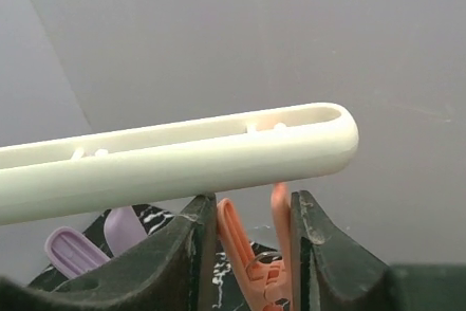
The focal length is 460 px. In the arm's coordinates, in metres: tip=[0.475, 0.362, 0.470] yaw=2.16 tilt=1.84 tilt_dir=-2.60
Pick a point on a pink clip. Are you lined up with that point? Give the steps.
Pink clip: at (264, 278)
Where the gripper would land, going straight down: (252, 200)
Gap right in the image ≈ -0.001 m
Gap up in the image ≈ -0.011 m
Image right, in the arm's axes = (cos(yaw), sin(yaw)) = (cos(2.16), sin(2.16)) = (-0.556, 0.831)
Image up, in the arm's axes = (-sin(yaw), cos(yaw)) = (-0.831, -0.556)
Move = gap right * image right + gap up * image up = -0.001 * (-0.556, 0.831) + (-0.011) * (-0.831, -0.556) = (0.010, 0.005) m
Target = tip + move = (0.475, 0.362) + (0.010, 0.005) = (0.485, 0.367) m
Length of the move = sqrt(0.010^2 + 0.005^2) = 0.011 m
Lined up (within 0.02 m)? 0.011 < 0.02, so yes
